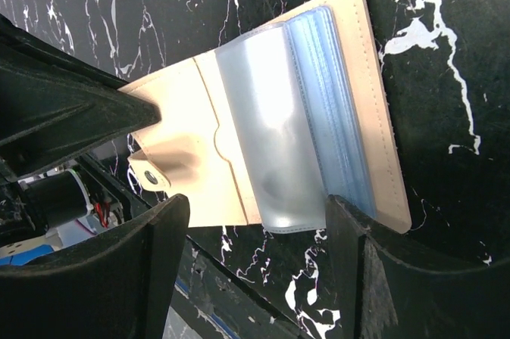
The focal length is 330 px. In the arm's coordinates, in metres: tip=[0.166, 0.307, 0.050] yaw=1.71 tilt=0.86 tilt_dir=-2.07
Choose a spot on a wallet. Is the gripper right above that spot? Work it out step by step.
Wallet: at (270, 138)
Spot straight below the gripper: (278, 188)
Gap right in the picture ≈ -0.006 m
Gap up in the picture ≈ 0.025 m
Picture right, in the arm's axes = (cos(yaw), sin(yaw)) = (cos(1.71), sin(1.71)) = (-0.139, 0.990)
Picture up, in the arm's axes = (-sin(yaw), cos(yaw)) = (-0.990, -0.139)
Move = gap right · picture right + gap up · picture up = -0.006 · (-0.139, 0.990) + 0.025 · (-0.990, -0.139) = (-0.024, -0.009) m
Goal = tip + move = (0.166, 0.307) + (-0.024, -0.009) = (0.142, 0.298) m
Distance to move = √((-0.024)² + (-0.009)²) = 0.026 m
Lined up (within 0.02 m)? 0.026 ≥ 0.02, so no
